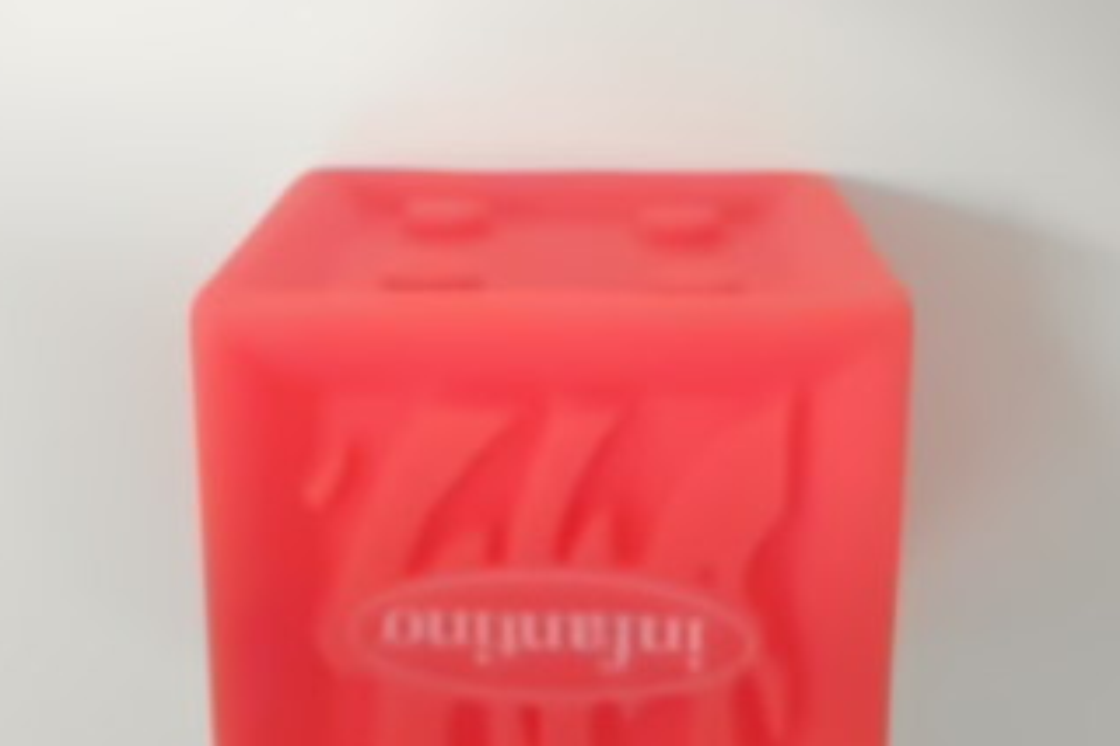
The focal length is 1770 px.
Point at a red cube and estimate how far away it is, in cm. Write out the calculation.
Pixel: (551, 443)
Edges: (208, 548), (897, 548)
Size in the image = 897 - 208 = 689 px
Real size ≈ 5.3 cm
Depth = focal length · real size / size in the image = 1770 · 5.3 / 689 = 13.6 cm
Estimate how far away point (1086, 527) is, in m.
0.19
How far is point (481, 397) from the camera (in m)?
0.13
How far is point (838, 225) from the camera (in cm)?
15.8
